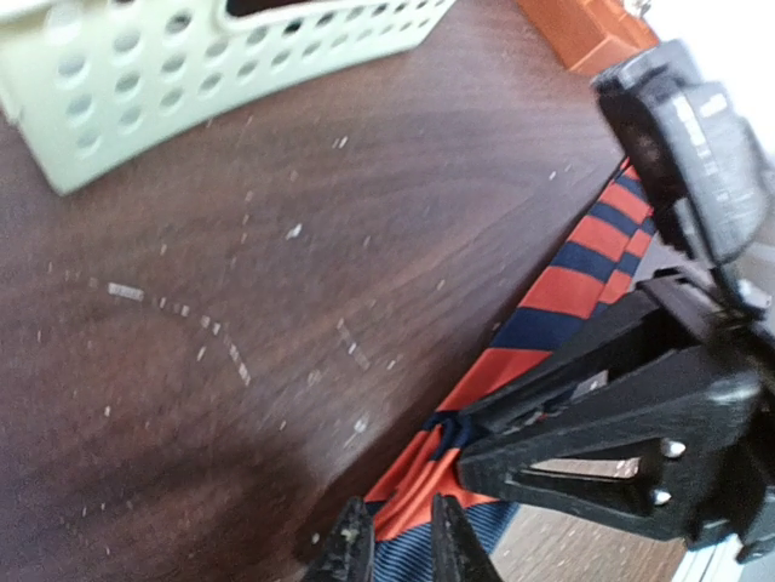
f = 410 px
- Looking down the gripper's axis, how far ahead of the tips is the pale slotted basket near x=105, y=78 in cm?
- 2.6 centimeters
- left/right + up/down from the gripper's centerline to the pale slotted basket
Measure in cm.
- Left: 7.5 centimeters, up: 10.7 centimeters
